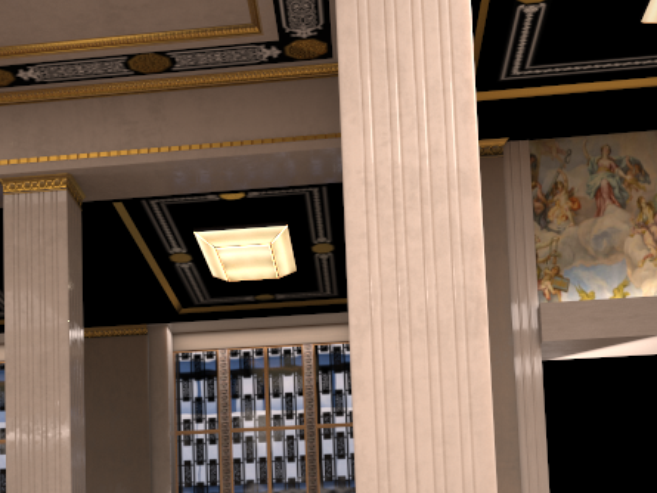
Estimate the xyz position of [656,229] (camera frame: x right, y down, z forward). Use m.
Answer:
(3.23, -0.12, 13.65)

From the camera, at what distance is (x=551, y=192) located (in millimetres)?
13805

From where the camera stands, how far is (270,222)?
647 inches

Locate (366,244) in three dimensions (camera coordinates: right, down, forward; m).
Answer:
(0.19, 0.00, 6.93)

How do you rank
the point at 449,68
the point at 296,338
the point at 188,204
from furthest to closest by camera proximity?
the point at 296,338, the point at 188,204, the point at 449,68

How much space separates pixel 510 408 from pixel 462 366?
6.57m

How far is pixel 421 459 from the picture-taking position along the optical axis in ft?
21.6

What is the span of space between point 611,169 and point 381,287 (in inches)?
295

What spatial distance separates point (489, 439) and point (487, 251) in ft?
23.2

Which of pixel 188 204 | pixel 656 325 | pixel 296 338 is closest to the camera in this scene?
pixel 656 325

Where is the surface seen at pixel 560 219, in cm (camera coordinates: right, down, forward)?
(231, -24, 1372)

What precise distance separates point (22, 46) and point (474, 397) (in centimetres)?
809

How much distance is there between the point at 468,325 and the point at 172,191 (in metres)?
8.35

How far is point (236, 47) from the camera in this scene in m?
13.5

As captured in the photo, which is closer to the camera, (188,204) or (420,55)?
(420,55)

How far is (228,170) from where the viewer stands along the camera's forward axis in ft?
46.6

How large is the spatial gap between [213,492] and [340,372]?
2763mm

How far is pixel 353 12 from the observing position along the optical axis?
23.9 feet

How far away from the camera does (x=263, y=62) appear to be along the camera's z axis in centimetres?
1387

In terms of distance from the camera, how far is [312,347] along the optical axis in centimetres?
2088

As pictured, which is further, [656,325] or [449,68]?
[656,325]

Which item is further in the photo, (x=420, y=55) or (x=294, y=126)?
(x=294, y=126)

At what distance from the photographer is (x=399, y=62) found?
7.20m
